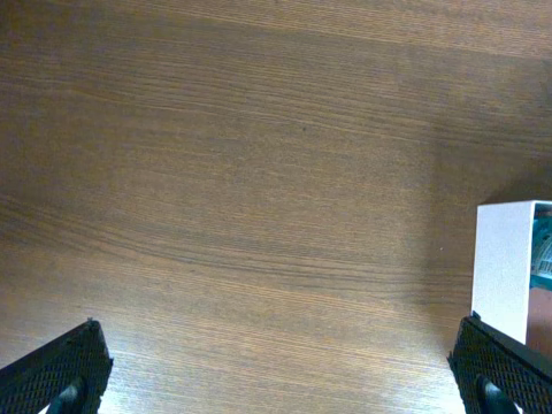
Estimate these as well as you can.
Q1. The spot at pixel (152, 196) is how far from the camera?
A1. approximately 40.9 centimeters

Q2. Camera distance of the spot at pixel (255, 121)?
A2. approximately 40.5 centimeters

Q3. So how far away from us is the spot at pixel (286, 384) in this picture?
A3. approximately 39.0 centimeters

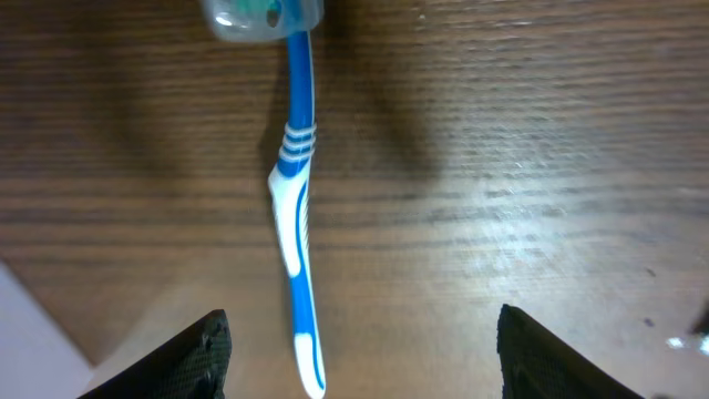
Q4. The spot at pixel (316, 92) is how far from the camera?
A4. approximately 9.8 centimeters

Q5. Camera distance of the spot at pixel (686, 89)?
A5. approximately 9.7 centimeters

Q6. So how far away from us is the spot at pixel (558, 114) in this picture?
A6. approximately 10.1 centimeters

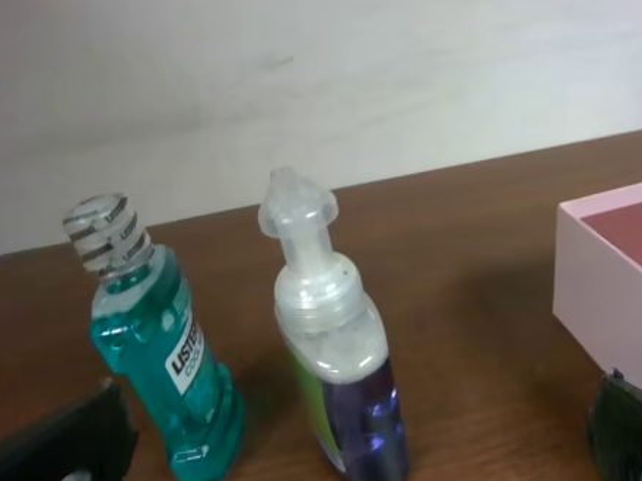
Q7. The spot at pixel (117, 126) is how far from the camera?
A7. approximately 60.0 centimeters

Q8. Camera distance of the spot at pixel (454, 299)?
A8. approximately 38.8 centimeters

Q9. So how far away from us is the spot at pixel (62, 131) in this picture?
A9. approximately 60.4 centimeters

